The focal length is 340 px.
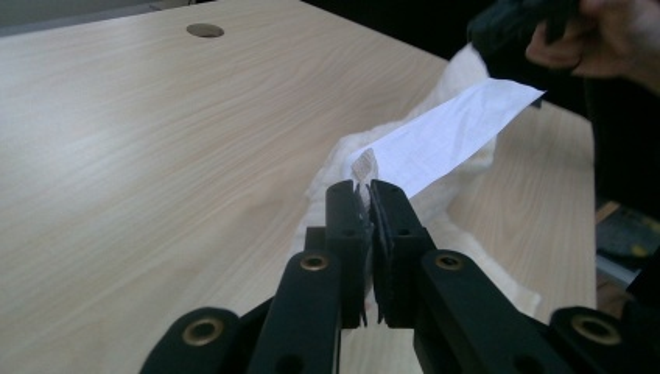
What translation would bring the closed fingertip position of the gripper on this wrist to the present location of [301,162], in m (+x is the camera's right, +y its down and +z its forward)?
(-0.036, -0.029, 0.190)

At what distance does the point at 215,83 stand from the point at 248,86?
0.04 meters

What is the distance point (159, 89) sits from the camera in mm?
343

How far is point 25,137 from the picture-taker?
26.3cm

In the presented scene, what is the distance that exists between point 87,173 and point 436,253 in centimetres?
27.0

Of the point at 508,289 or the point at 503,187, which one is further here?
the point at 503,187

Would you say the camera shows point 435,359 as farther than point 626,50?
No

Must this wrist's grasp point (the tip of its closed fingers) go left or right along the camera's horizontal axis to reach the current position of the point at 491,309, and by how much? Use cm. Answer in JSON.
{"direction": "right", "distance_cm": 1.8}

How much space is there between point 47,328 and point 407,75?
1.525 ft

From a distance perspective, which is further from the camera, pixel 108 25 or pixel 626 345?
pixel 108 25

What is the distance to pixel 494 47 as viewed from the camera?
0.25 m

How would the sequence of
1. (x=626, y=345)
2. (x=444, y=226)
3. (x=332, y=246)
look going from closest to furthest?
(x=626, y=345) < (x=332, y=246) < (x=444, y=226)

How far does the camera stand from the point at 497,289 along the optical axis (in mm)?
62

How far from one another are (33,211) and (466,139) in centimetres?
27.1

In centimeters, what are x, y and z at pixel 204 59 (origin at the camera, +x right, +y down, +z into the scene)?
(-15.1, -15.3, 40.4)

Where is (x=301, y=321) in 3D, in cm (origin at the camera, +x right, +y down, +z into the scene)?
(-0.5, 2.2, 5.5)

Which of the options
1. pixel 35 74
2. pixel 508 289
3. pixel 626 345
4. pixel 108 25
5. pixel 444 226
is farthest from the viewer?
pixel 108 25

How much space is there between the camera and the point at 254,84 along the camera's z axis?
385 millimetres

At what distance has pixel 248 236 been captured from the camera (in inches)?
9.35

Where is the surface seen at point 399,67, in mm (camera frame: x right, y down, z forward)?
(102, -177, 500)

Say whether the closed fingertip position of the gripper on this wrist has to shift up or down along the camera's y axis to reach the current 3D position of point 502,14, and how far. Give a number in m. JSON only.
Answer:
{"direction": "up", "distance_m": 0.134}

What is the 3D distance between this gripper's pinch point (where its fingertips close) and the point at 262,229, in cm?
14.5

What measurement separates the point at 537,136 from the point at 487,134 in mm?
309

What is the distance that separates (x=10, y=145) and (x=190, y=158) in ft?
0.42

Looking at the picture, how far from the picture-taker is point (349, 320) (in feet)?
0.26

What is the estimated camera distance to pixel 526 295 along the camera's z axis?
0.810 feet

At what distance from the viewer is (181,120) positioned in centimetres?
31.5
